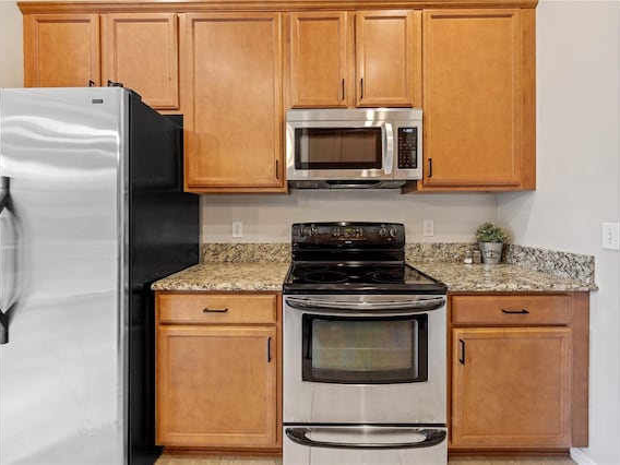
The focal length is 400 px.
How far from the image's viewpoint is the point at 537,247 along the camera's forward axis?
2225 mm

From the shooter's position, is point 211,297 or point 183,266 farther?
point 183,266

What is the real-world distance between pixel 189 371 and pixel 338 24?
6.54 ft

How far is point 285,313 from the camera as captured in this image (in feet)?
6.10

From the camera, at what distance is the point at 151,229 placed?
1.91 meters

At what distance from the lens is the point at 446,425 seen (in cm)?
187

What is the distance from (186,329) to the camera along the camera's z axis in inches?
75.3

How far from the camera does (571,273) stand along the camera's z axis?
1.95m

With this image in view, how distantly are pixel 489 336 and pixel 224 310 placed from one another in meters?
1.26

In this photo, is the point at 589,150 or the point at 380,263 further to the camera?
the point at 380,263

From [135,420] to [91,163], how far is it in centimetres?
113

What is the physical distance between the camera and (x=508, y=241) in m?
2.53

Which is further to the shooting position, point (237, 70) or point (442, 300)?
point (237, 70)

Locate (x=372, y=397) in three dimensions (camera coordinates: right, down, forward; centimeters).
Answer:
(29, 76, 184)

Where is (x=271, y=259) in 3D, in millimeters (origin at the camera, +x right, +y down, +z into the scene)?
(-255, 176, 2632)

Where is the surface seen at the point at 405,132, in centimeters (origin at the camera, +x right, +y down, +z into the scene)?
(52, -55, 219)

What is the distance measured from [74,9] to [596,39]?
8.68 feet

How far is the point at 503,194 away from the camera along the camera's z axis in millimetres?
2557

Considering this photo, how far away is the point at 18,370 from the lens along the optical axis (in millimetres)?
1674

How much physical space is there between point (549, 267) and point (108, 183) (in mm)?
2181

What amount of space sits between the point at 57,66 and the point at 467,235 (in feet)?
8.75
